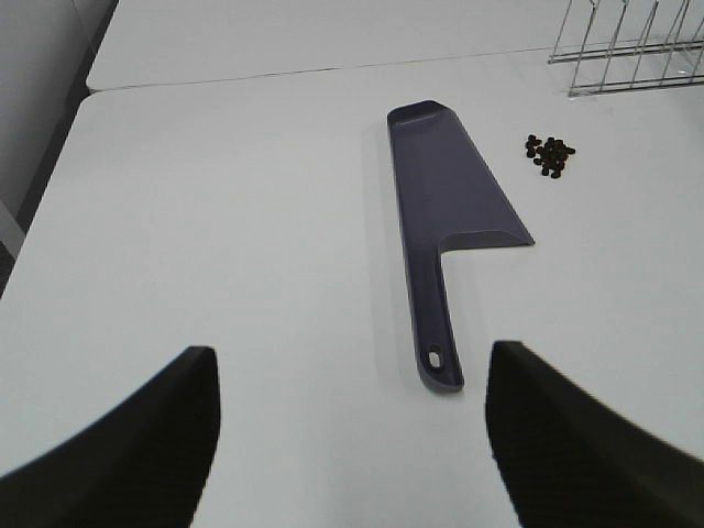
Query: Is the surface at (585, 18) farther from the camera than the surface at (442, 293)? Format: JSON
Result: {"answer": true}
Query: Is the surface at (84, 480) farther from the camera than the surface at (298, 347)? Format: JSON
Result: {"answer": false}
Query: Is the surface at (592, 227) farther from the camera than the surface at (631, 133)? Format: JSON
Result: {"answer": false}
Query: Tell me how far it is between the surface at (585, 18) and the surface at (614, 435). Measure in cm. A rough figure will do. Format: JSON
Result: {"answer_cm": 64}
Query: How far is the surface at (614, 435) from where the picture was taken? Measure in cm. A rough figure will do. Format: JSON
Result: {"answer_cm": 8}
